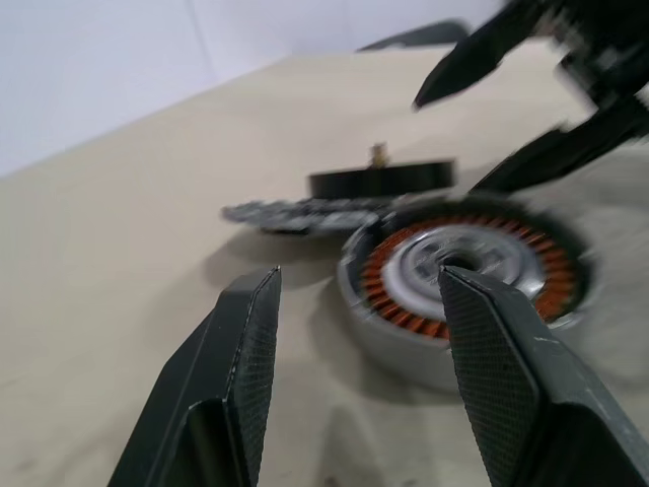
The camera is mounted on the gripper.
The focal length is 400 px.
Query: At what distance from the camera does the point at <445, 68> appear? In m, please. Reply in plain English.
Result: About 0.218 m.
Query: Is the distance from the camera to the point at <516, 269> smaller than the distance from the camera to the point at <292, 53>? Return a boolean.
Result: true
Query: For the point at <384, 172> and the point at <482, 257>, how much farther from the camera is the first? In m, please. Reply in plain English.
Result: It's 0.037 m farther away.
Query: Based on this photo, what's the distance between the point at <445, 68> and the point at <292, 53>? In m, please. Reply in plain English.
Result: It's about 0.651 m.
